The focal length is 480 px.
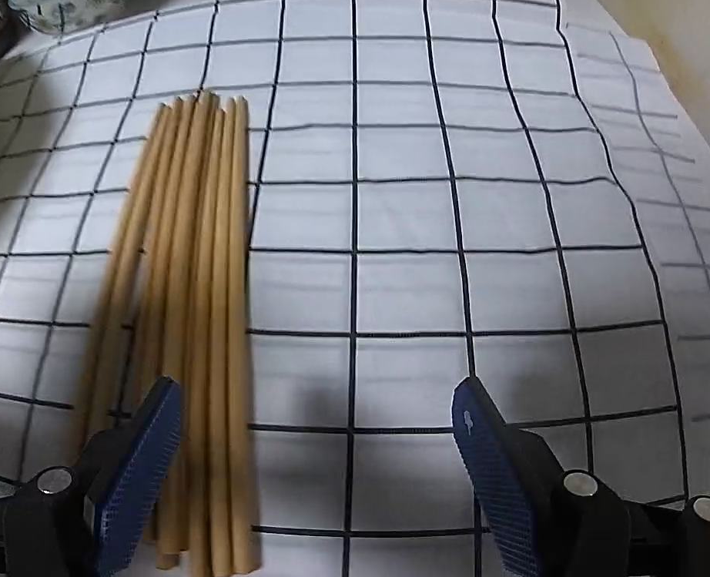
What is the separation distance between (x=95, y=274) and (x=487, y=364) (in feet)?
0.594

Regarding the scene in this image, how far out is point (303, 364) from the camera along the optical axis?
183 millimetres

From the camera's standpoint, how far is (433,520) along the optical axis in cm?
15.4

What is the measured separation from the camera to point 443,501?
0.517 feet

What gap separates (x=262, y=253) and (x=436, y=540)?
5.44 inches

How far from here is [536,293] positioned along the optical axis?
194 millimetres

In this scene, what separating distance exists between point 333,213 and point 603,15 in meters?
0.318

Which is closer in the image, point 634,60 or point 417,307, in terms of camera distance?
point 417,307

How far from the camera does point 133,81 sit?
265mm

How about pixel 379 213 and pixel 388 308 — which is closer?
pixel 388 308

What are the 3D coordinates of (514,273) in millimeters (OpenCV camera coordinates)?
(69, -6, 199)

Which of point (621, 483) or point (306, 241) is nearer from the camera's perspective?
point (621, 483)

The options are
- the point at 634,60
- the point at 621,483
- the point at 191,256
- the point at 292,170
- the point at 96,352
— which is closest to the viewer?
the point at 621,483

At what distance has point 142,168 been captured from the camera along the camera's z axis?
230 millimetres

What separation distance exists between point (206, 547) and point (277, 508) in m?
0.030

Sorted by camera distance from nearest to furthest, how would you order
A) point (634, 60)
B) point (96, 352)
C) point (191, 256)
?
point (96, 352)
point (191, 256)
point (634, 60)

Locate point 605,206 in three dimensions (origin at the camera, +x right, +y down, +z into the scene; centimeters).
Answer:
(12.5, -3.9, 20.9)

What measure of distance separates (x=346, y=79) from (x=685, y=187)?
213 mm

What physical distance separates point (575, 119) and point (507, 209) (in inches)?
3.44

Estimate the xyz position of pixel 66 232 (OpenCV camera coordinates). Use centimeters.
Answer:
(-15.0, -2.9, 21.4)

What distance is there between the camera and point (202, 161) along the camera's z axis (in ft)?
0.756

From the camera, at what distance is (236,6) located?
0.892 ft

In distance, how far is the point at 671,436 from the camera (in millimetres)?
161
